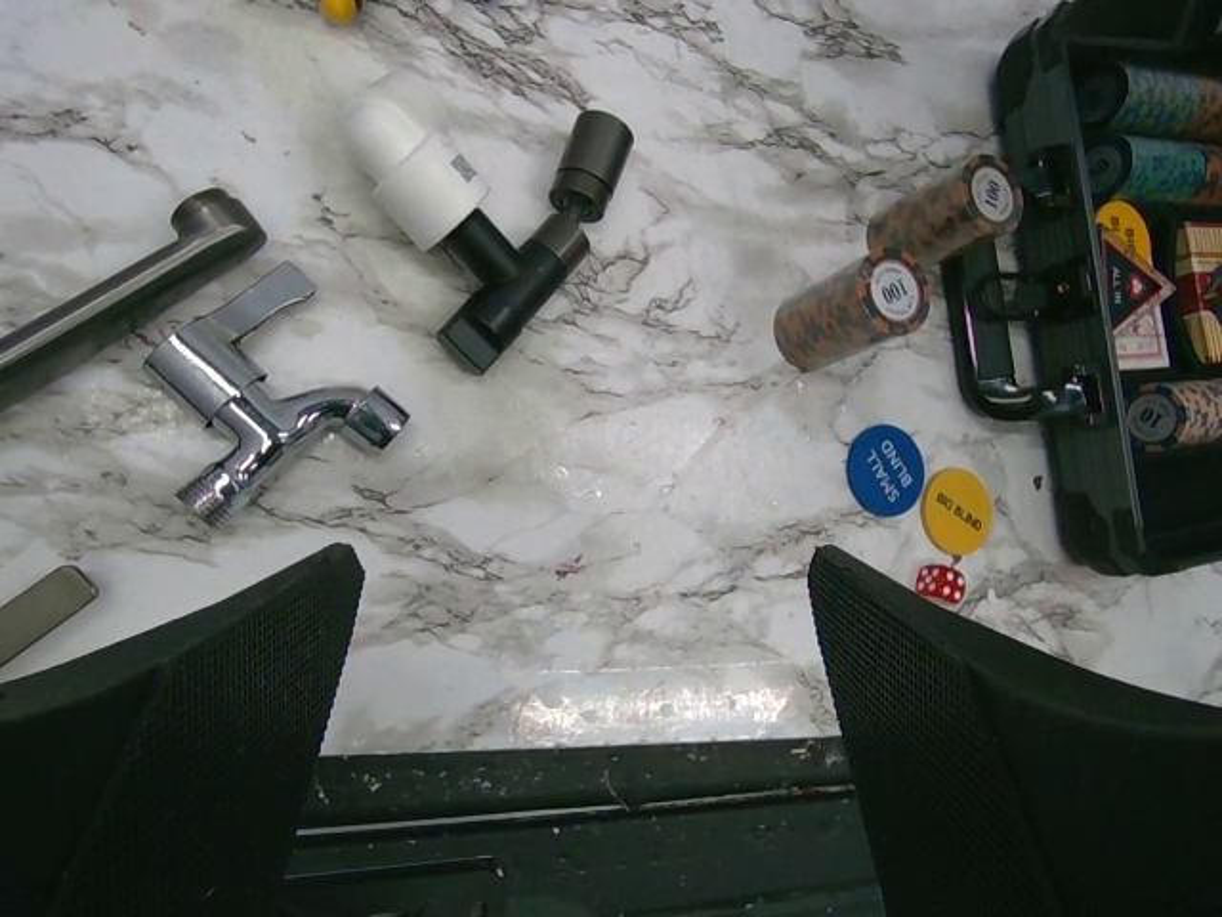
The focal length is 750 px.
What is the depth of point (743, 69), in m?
0.388
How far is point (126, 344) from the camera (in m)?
0.273
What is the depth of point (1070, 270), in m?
0.403
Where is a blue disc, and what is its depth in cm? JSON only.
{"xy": [884, 457], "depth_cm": 39.3}
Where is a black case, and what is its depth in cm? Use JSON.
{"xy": [1135, 514], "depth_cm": 39.3}
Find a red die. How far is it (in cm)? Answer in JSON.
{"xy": [940, 581], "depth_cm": 38.5}
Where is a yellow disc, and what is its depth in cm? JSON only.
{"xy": [957, 505], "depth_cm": 40.9}
